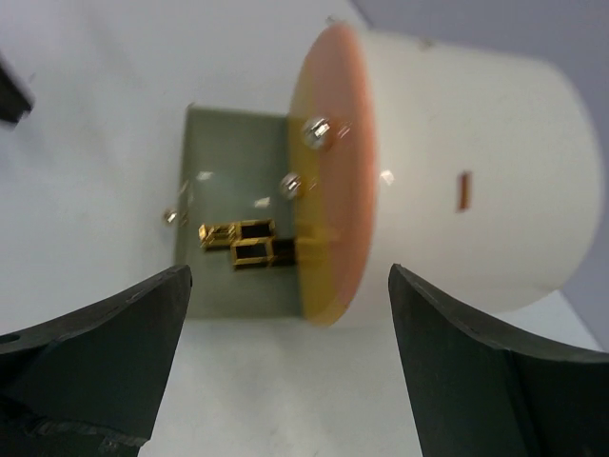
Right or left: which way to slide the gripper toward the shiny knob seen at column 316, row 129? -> right
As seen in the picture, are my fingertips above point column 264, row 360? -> yes
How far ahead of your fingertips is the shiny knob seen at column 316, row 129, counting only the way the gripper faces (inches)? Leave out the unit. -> 4.9
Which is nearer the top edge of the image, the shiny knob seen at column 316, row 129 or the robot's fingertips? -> the shiny knob seen at column 316, row 129
